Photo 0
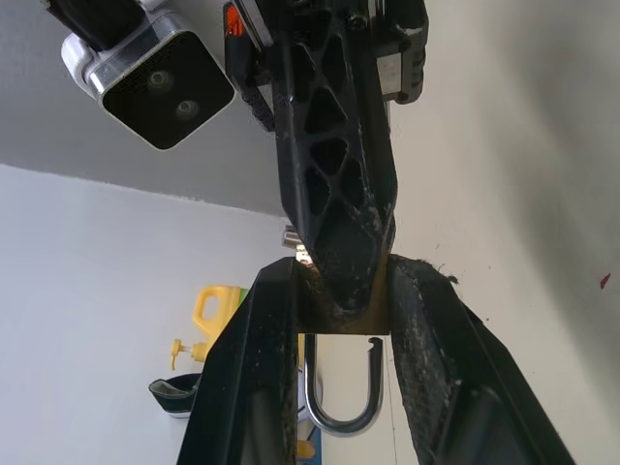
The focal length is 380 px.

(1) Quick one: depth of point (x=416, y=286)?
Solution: about 0.074 meters
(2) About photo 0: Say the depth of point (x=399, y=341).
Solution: about 0.082 meters
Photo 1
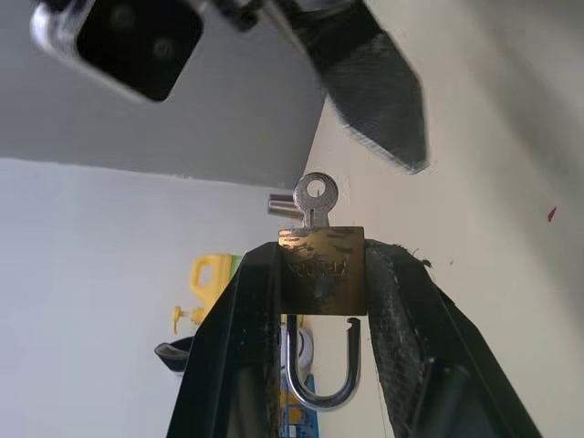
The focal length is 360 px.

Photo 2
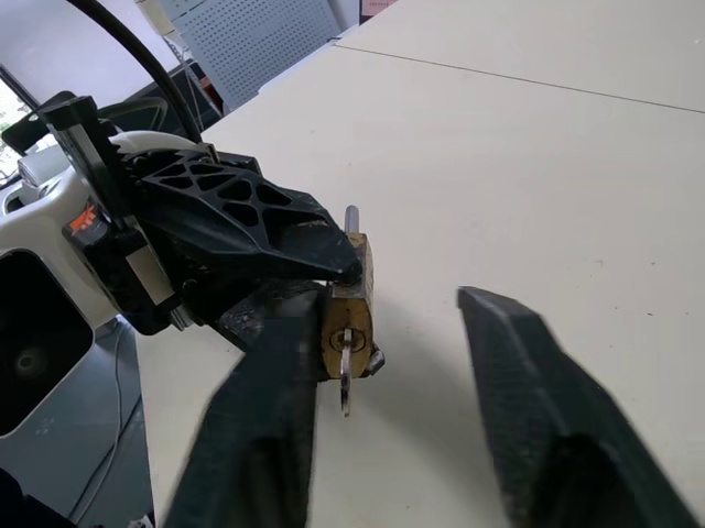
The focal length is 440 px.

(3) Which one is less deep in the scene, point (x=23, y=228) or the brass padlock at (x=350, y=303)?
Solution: the brass padlock at (x=350, y=303)
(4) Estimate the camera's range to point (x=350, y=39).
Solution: about 0.669 meters
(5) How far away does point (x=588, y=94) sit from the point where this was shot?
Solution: about 0.324 meters
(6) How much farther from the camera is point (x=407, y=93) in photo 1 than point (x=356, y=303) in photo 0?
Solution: 0.025 meters
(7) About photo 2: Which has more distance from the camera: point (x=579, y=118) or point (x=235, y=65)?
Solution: point (x=235, y=65)
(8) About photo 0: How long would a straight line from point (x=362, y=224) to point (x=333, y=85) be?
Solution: about 0.034 meters
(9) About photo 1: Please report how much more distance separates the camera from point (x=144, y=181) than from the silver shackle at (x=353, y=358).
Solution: about 0.755 meters
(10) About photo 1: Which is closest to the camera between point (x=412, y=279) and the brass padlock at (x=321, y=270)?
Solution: point (x=412, y=279)
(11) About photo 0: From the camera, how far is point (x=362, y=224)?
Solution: about 0.084 meters
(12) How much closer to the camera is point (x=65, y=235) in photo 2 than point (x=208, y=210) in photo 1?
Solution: 0.721 meters
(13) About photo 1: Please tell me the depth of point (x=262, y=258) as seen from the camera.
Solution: about 0.086 meters
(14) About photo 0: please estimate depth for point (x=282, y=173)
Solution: about 0.091 meters
